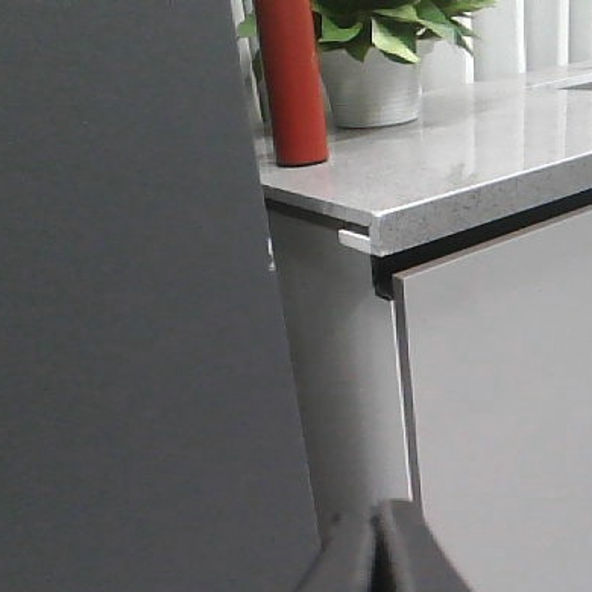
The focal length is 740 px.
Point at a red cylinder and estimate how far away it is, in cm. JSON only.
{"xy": [289, 78], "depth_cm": 85.0}
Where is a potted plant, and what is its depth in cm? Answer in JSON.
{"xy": [372, 46], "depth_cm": 103.5}
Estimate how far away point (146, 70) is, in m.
0.47
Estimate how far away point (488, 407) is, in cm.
85.7
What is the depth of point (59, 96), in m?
0.44
